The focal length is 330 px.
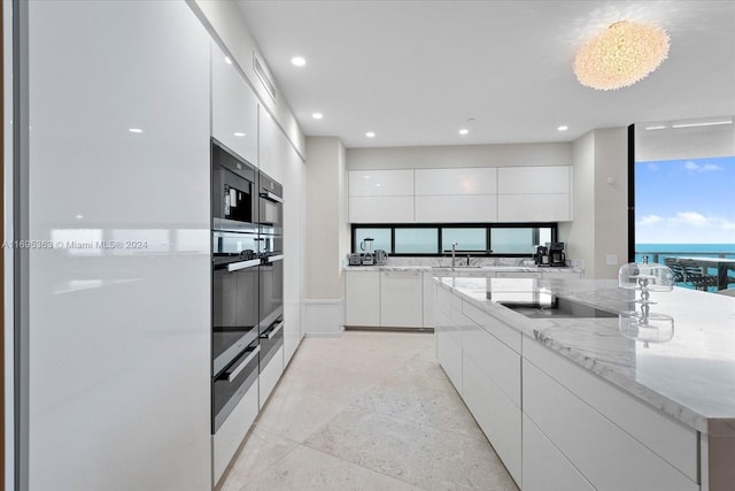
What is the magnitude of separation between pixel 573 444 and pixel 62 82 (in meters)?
1.72

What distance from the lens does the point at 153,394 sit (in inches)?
43.1

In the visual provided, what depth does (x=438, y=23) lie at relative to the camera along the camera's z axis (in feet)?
6.91

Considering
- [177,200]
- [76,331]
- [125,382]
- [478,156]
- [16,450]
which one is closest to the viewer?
[16,450]

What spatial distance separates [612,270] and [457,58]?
3.30 m

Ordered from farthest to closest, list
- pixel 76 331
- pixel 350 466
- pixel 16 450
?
pixel 350 466 > pixel 76 331 > pixel 16 450

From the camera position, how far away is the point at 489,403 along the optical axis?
6.04 feet

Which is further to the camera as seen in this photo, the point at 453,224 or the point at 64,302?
the point at 453,224

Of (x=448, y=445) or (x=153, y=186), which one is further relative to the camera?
(x=448, y=445)

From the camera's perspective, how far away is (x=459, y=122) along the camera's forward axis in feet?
12.6

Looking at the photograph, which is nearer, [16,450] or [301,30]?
[16,450]

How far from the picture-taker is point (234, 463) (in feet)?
5.92

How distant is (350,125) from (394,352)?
265cm

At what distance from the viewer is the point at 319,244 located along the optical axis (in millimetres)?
4172

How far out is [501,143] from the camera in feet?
15.1

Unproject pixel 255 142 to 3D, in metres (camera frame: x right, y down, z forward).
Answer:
(-0.75, -0.69, 2.23)

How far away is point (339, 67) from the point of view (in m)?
2.63

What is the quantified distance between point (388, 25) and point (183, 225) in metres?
1.79

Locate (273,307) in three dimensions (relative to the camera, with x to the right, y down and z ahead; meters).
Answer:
(-0.76, 0.50, 2.67)

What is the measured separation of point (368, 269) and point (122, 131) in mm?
3681

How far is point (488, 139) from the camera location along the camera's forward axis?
14.7 feet

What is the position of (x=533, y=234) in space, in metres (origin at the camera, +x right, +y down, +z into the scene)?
(2.45, -0.17, 4.89)

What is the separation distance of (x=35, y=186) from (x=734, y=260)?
6.59 m
